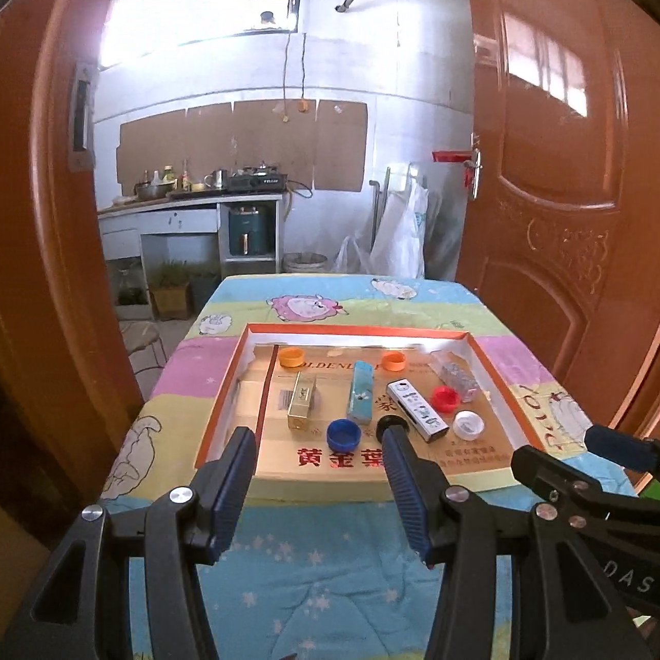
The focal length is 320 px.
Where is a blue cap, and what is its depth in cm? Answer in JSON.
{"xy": [343, 432], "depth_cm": 27.6}
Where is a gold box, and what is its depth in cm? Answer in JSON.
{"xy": [300, 406], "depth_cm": 28.4}
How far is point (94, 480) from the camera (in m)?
0.21
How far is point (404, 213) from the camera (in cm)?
135.5
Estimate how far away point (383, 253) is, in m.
1.54
